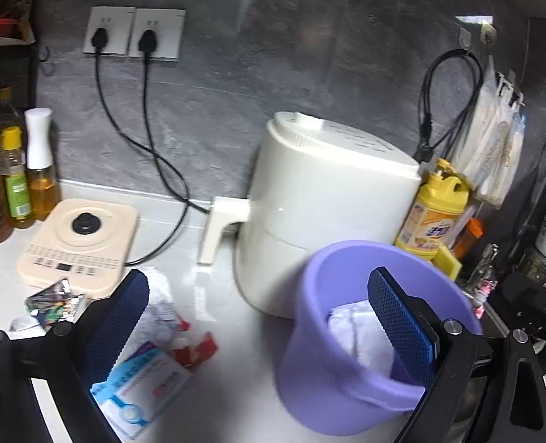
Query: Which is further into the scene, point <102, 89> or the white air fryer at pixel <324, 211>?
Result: Point <102, 89>
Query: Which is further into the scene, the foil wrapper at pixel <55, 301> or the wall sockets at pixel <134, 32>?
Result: The wall sockets
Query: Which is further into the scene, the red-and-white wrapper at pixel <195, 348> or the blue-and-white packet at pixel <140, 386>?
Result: The red-and-white wrapper
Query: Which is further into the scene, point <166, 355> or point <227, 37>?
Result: Point <227, 37>
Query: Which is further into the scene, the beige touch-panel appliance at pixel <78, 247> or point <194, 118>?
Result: Point <194, 118>
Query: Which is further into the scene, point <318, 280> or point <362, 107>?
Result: Point <362, 107>
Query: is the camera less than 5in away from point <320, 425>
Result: No
